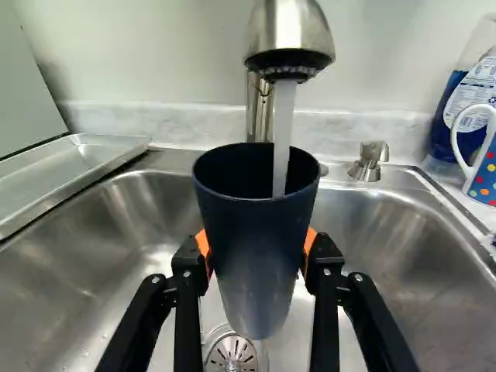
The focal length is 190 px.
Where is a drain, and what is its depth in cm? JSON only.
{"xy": [232, 355], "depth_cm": 30.2}
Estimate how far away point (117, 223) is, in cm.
34.9
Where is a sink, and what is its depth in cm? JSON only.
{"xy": [70, 271], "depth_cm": 27.9}
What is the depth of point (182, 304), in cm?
10.5
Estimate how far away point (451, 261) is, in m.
0.216
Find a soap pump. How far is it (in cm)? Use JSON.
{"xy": [366, 163], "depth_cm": 31.9}
